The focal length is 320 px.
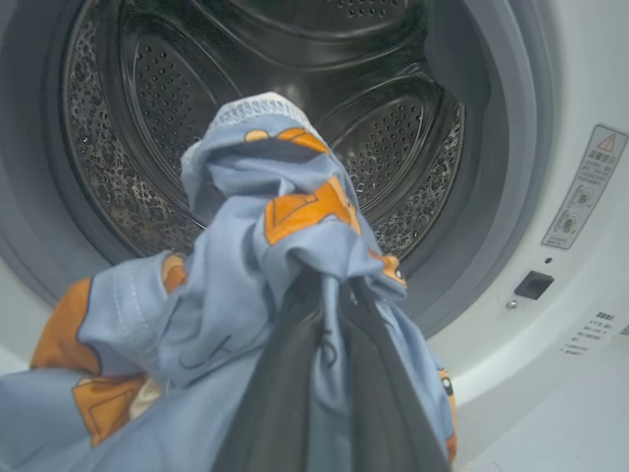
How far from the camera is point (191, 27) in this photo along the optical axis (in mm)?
456

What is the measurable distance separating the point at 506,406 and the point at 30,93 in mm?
427

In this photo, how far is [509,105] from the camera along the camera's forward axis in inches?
6.07

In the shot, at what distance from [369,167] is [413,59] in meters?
0.18

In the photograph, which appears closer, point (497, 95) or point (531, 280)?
point (497, 95)

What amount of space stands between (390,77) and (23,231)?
0.47 m

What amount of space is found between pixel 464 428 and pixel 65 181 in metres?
0.40

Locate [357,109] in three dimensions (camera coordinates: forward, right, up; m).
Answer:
(0.502, 0.067, 0.200)

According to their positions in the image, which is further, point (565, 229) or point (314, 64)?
point (314, 64)

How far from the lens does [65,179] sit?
22.8 cm

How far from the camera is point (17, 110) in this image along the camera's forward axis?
0.559 feet

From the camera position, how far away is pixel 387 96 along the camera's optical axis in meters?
0.49

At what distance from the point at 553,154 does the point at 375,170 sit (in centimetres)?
38.0

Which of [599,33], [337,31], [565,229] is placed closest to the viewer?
[599,33]

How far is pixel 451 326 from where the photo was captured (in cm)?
25.5

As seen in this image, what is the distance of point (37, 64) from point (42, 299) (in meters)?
0.15

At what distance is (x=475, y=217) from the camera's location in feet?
0.69

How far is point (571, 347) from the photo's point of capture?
9.70 inches

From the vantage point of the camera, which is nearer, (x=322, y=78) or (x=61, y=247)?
(x=61, y=247)

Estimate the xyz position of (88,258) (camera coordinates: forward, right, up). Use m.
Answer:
(0.244, -0.164, -0.017)

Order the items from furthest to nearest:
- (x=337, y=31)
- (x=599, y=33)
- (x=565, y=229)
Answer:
1. (x=337, y=31)
2. (x=565, y=229)
3. (x=599, y=33)

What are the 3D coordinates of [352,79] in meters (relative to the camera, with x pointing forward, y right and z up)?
(0.483, 0.057, 0.238)

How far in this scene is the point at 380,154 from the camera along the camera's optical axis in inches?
21.05
